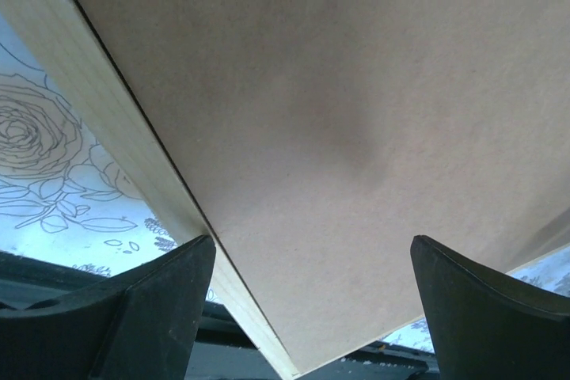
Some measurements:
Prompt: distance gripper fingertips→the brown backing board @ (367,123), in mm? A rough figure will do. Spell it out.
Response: fifty-four millimetres

